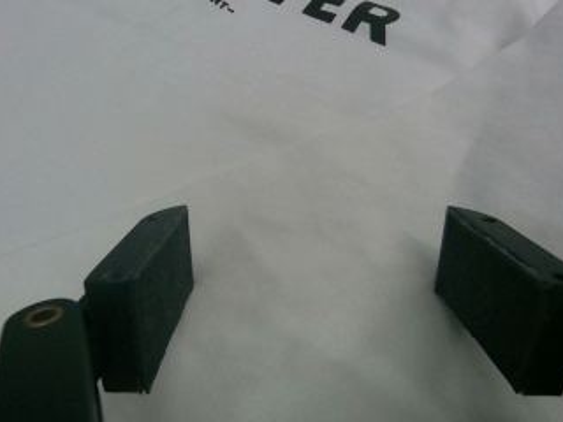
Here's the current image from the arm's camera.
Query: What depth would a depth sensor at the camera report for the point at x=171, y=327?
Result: 7.8 cm
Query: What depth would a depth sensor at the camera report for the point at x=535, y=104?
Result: 13.1 cm
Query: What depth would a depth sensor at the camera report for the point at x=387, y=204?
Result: 11.4 cm
